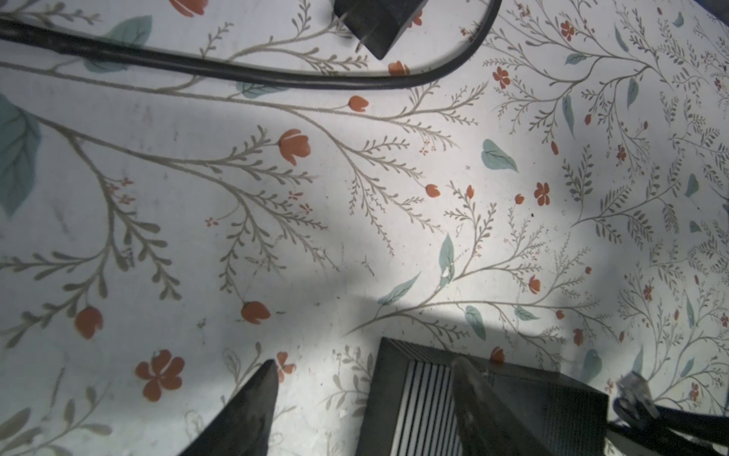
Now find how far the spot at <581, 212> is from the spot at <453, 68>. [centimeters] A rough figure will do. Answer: 14 centimeters
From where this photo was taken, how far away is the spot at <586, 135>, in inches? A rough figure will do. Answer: 8 inches
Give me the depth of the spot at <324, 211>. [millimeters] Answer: 128 millimeters
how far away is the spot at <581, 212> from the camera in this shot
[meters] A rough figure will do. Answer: 0.20 meters
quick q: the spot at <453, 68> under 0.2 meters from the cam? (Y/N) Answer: Y
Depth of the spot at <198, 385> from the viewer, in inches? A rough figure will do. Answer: 4 inches
